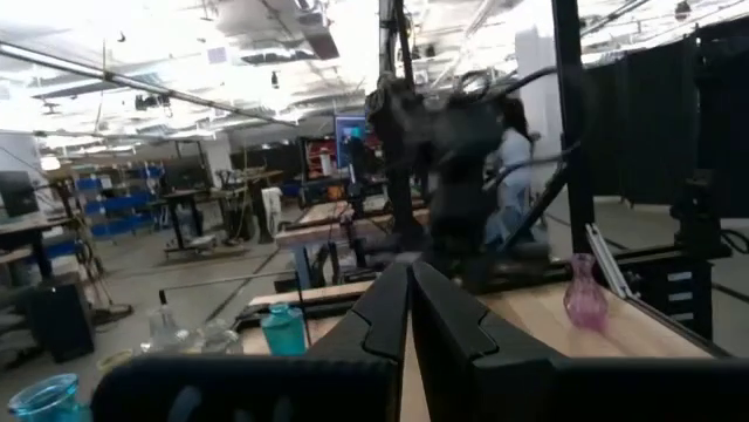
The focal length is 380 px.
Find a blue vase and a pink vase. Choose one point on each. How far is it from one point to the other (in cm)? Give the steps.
Blue vase: at (282, 324), depth ≈ 61.5 cm
Pink vase: at (586, 305), depth ≈ 57.3 cm
Offset across the image ≈ 47.5 cm
Depth offset = 61.5 - 57.3 = 4.2 cm
Total distance = √(offset across the image² + depth offset²) = √(47.5² + 4.2²) = 47.7 cm
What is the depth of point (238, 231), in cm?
545.4
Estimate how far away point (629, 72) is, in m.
3.75
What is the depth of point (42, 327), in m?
2.81
